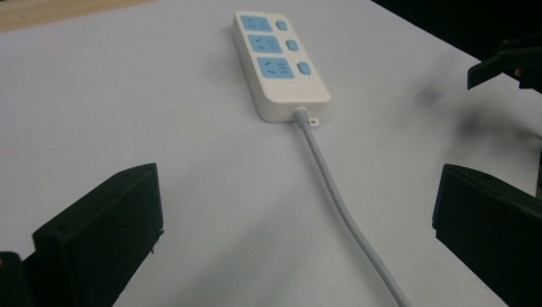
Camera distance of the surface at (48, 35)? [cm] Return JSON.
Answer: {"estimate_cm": 28.5}
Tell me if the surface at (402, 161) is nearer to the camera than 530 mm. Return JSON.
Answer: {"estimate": true}
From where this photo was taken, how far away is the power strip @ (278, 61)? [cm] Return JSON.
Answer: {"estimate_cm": 29.8}
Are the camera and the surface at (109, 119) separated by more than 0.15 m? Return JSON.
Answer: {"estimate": true}
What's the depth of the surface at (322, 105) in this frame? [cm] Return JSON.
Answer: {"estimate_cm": 28.0}
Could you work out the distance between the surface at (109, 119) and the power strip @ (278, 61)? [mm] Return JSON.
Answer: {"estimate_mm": 172}
